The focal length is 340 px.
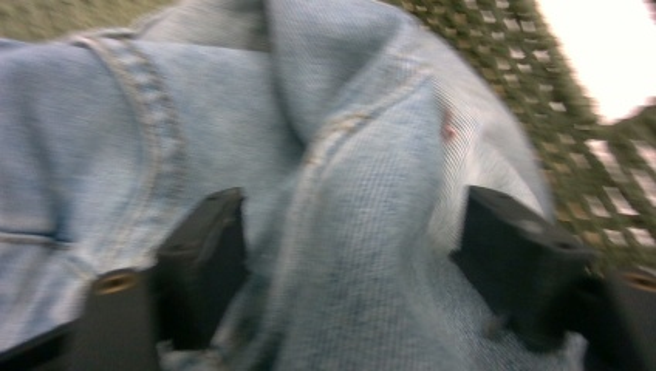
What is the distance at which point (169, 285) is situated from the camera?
67 mm

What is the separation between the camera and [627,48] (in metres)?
0.23

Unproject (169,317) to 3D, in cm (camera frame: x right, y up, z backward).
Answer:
(-3.3, -2.7, -6.9)

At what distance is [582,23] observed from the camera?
23.2 cm

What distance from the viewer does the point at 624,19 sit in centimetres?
24.2

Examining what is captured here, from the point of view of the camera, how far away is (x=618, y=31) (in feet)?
0.78

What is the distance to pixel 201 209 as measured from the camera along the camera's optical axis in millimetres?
87

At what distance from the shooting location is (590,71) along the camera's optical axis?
8.58 inches

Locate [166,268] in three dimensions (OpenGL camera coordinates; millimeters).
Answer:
(-32, -16, -66)

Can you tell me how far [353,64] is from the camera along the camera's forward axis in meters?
0.11

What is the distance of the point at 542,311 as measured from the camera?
7.0 cm
